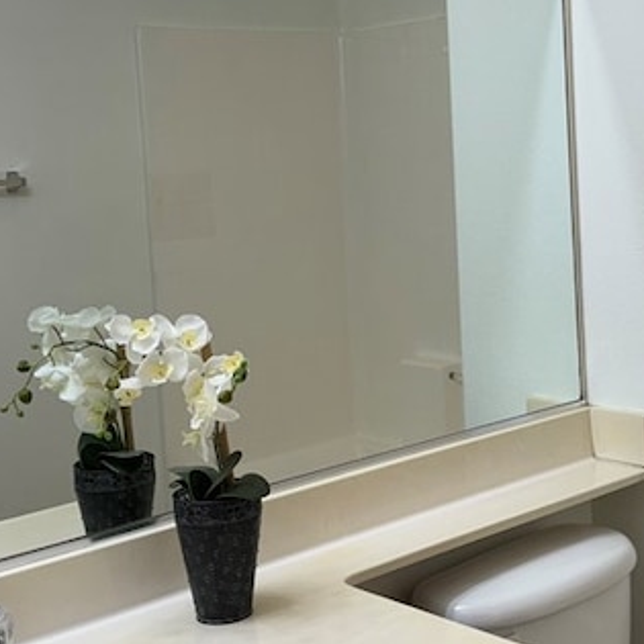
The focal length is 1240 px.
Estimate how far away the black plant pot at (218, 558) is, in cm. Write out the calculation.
Opposite edges: (220, 496), (219, 626)
Actual size ≈ 16.8 cm
Size in the image = √((220 - 219)² + (626 - 496)²) = 130 px
Depth = focal length · actual size / size in the image = 1240 · 16.8 / 130 = 160.2 cm
